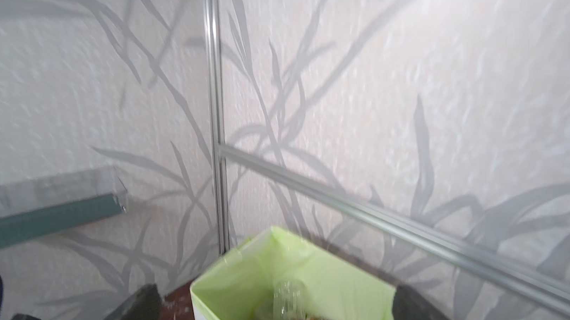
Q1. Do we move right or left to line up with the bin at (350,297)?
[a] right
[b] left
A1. [a] right

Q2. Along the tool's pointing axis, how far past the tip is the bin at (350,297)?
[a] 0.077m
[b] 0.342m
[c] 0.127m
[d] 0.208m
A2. [d] 0.208m

